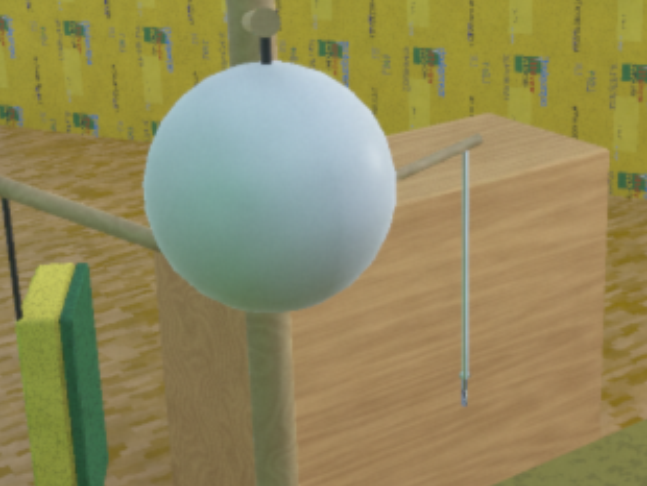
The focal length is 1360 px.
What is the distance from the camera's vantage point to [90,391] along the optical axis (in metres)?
0.657

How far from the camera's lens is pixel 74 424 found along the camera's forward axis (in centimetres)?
62.5

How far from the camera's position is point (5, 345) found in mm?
2810

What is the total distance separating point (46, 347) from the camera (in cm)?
61.2

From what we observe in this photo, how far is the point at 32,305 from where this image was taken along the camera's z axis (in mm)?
623

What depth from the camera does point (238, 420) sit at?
182.6 centimetres

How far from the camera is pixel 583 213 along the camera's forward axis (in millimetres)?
2011
